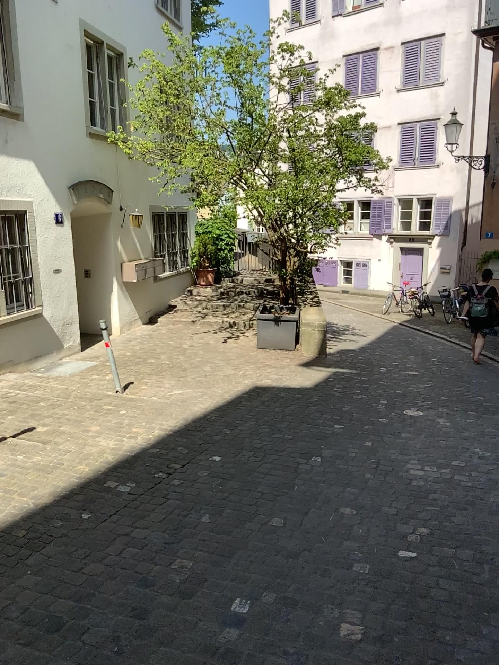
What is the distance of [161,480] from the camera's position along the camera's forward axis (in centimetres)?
384

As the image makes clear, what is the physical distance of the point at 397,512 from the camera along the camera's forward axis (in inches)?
133

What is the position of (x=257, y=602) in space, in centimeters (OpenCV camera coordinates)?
(3, 121, 245)

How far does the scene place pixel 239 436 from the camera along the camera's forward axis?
4816 mm

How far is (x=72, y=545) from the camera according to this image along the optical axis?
2945 mm

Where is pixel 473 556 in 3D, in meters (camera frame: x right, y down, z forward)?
(1.15, 1.16, 2.86)

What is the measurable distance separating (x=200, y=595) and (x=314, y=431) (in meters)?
2.58

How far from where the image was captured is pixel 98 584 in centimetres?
259

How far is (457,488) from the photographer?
3.72 metres

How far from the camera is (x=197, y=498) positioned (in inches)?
139

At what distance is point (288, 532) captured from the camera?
3.09m

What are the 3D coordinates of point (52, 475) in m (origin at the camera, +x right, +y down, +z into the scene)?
(-1.40, 1.02, 3.89)

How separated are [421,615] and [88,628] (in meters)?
1.40

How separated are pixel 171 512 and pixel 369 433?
7.12ft

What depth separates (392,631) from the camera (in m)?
2.27
